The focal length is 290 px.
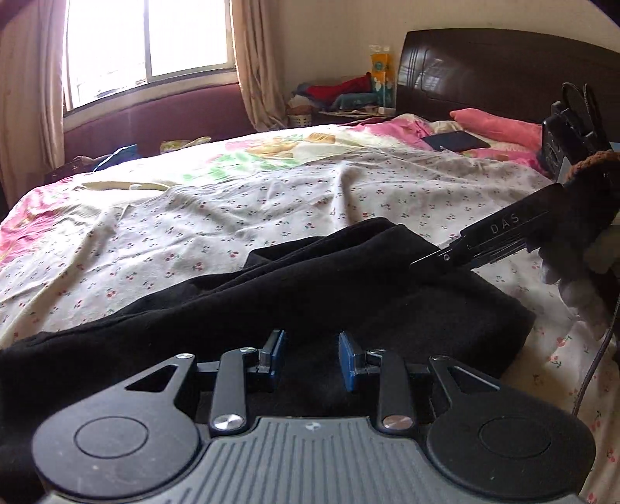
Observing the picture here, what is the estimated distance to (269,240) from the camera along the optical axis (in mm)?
355

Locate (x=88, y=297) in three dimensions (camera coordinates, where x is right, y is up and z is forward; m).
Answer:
(-0.250, -0.033, 0.251)

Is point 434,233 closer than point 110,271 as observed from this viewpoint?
No

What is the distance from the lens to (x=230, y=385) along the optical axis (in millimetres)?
77

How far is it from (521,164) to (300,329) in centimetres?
73.8

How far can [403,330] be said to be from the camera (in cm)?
17.4

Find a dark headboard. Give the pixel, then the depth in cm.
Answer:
[504,70], 80.7 cm

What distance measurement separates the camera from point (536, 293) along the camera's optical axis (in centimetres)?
23.4

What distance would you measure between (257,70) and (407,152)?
1.66 m

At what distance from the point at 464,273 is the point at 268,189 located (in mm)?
366

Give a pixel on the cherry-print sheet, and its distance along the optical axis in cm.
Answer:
[233,217], 40.3 cm

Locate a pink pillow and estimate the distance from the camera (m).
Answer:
[496,124], 0.698 m

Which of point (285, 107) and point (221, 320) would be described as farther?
point (285, 107)

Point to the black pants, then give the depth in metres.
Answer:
(349, 295), 0.200 metres

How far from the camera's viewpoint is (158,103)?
1.56 metres

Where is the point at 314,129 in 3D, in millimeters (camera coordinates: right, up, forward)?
(11, 571, 1097)

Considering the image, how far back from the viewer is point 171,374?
0.271 feet

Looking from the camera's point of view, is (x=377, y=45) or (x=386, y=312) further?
(x=377, y=45)

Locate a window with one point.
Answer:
(147, 39)

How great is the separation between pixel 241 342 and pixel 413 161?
0.61 m

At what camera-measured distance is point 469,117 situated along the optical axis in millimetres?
813

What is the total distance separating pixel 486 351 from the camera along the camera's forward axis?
0.535 feet
